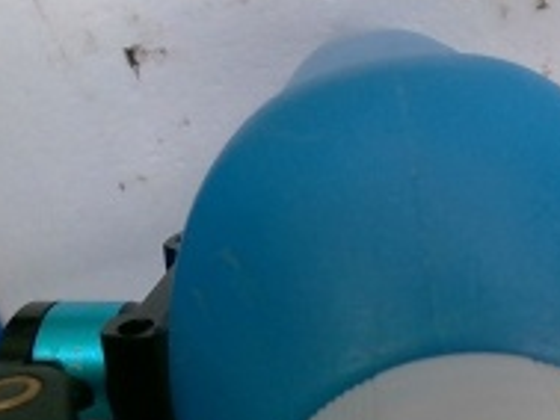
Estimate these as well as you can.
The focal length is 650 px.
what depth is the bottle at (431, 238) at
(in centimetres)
7.0

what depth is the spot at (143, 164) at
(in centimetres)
22.7

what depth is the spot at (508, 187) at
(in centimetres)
7.2

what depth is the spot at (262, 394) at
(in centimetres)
7.2

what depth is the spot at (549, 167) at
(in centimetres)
7.4

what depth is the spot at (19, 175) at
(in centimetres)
23.3

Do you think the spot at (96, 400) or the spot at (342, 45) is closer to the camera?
spot at (96, 400)

